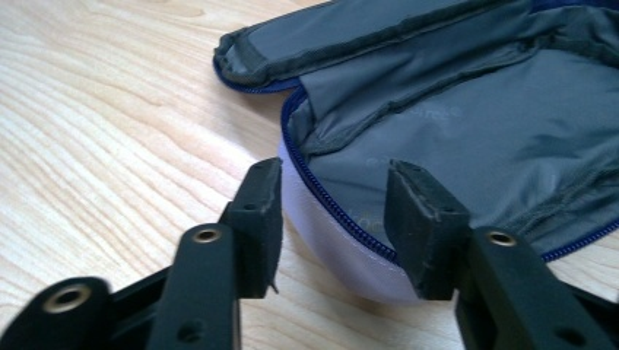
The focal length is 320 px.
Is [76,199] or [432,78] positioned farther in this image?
[432,78]

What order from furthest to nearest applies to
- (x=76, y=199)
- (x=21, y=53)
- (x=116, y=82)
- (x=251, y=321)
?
(x=21, y=53) → (x=116, y=82) → (x=76, y=199) → (x=251, y=321)

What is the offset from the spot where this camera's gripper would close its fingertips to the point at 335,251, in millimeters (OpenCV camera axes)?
(2, 26, 21)

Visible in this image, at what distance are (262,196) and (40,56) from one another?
268 mm

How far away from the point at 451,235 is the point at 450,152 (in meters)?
0.116

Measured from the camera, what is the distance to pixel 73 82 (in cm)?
22.2

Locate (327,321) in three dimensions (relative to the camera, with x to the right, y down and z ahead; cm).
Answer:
(0.8, 6.2, 13.4)

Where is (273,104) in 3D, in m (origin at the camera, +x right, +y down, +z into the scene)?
(-0.023, -0.045, 0.204)

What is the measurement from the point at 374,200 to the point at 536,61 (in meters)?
0.163

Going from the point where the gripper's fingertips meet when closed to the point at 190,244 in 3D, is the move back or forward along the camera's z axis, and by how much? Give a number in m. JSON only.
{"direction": "back", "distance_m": 0.044}

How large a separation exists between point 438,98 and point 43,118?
25.4cm

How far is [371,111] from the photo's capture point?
7.44 inches

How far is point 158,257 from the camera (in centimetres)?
15.2

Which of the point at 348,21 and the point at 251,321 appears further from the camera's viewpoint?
the point at 348,21

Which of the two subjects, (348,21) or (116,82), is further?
(116,82)

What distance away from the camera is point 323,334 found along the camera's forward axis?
0.432 ft

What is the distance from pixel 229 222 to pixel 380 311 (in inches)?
3.61

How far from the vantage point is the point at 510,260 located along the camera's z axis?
6.3 centimetres

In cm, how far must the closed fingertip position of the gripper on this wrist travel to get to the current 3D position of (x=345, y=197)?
4.9

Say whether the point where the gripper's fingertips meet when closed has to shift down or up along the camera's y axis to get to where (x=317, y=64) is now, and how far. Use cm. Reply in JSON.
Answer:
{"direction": "up", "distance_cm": 6.5}

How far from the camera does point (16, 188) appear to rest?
17.7 centimetres

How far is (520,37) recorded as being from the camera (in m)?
0.216

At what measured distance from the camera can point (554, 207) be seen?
14.8 centimetres

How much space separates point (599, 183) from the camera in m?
0.161

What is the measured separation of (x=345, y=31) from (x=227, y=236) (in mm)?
149

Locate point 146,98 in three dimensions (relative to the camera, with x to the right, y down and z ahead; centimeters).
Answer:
(-10.8, -5.1, 21.1)

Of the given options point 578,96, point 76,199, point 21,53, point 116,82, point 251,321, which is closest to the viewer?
point 251,321
